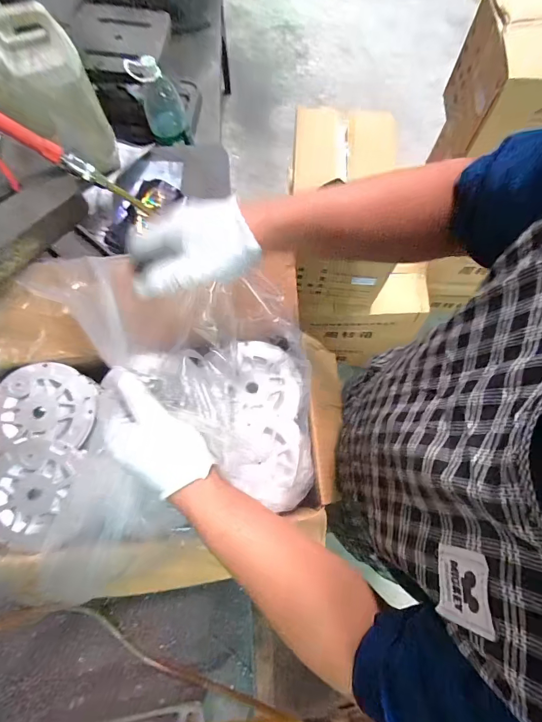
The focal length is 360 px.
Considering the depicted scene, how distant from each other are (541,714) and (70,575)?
488mm

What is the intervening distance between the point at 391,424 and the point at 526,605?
0.163 m

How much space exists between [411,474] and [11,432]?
1.620 feet

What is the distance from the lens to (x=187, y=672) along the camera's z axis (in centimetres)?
54.8

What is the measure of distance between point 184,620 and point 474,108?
1120 mm

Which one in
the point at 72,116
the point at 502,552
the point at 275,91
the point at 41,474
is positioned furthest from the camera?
the point at 275,91

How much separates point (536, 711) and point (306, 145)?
1439 millimetres

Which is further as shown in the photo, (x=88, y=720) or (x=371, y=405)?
(x=88, y=720)

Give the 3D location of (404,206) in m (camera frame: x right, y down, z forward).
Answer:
(0.130, -0.146, 0.360)

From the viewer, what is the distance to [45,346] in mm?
510

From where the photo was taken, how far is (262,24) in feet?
6.894

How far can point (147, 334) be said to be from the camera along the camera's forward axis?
1.530ft

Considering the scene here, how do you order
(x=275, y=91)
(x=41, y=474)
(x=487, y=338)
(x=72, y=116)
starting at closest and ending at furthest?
1. (x=487, y=338)
2. (x=41, y=474)
3. (x=72, y=116)
4. (x=275, y=91)

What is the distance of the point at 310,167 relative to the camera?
1361 mm

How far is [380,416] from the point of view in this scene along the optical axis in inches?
13.38

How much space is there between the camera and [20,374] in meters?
0.501

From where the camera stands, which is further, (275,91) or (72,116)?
(275,91)

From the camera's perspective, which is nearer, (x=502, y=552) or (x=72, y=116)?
(x=502, y=552)

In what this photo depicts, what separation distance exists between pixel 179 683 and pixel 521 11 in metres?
1.324

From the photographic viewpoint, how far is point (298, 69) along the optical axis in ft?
6.401

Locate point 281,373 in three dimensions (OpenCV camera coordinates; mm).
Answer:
(17, 21, 512)

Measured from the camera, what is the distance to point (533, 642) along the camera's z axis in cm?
15.9

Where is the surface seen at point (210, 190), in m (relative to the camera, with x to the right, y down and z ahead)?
(-0.142, -0.402, 0.926)
